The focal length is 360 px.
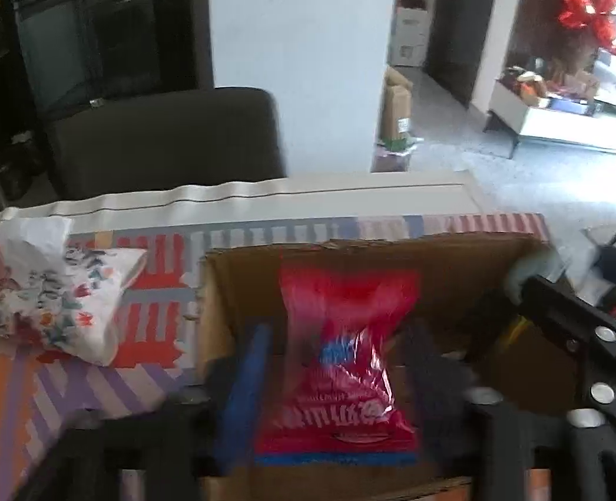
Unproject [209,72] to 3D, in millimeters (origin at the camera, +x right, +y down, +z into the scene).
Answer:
(-335, -579, 1063)

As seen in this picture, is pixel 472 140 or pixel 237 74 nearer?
pixel 237 74

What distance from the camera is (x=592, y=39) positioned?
58.09 inches

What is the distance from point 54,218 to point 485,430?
0.37 meters

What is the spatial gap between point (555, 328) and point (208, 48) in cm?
119.1

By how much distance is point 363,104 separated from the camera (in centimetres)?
123.5

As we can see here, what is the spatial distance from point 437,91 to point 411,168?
1.30 meters

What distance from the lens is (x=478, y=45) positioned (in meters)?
2.15

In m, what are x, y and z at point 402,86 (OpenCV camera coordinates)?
(0.346, -0.610, 1.222)

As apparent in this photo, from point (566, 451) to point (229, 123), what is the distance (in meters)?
0.54

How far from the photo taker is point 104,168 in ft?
1.63

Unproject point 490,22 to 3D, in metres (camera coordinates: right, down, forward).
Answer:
(1.205, -1.529, 1.851)

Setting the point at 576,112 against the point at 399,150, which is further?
the point at 576,112

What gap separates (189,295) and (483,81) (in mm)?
2520

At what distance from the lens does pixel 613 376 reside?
0.226 ft

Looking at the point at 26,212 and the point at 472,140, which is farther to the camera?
the point at 472,140

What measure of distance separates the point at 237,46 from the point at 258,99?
68.3cm

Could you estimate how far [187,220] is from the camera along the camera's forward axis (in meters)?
0.45

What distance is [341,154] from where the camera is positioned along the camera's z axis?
1385 mm

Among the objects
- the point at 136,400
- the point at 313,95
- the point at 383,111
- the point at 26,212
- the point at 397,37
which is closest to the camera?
the point at 136,400

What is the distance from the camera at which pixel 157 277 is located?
38.5cm

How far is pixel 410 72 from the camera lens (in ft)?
9.63

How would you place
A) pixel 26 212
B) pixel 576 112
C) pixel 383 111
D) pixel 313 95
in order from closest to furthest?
1. pixel 26 212
2. pixel 313 95
3. pixel 383 111
4. pixel 576 112
